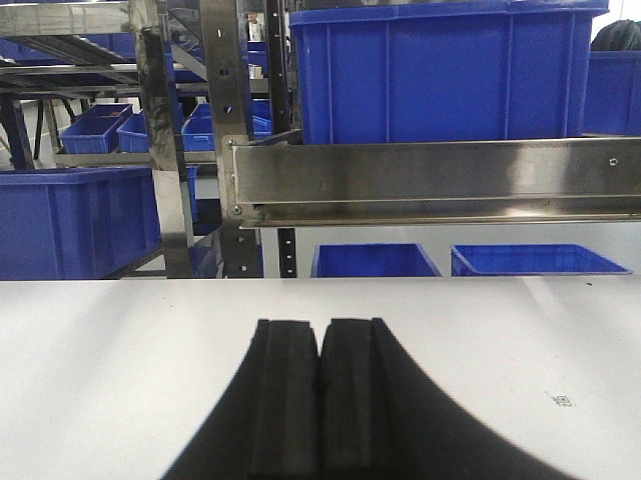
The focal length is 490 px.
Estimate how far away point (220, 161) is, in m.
0.712
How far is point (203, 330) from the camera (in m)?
0.527
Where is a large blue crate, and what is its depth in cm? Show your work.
Position in the image: (491, 69)
Endpoints: (301, 75), (587, 67)
Span in pixels = sqrt((587 - 301)^2 + (75 - 67)^2) = 286 px
True span: about 33.0 cm
Distance = focal length * true span / span in pixels = 490 * 33.0 / 286 = 56.5 cm
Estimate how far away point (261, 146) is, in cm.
58.9
